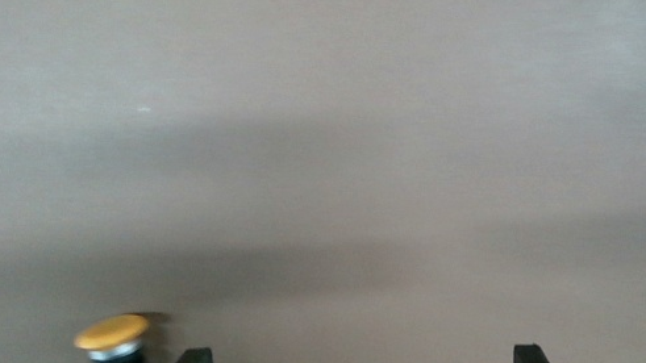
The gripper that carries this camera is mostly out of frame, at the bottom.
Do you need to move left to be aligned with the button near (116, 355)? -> Yes.
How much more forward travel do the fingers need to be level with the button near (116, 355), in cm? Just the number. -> 14.5
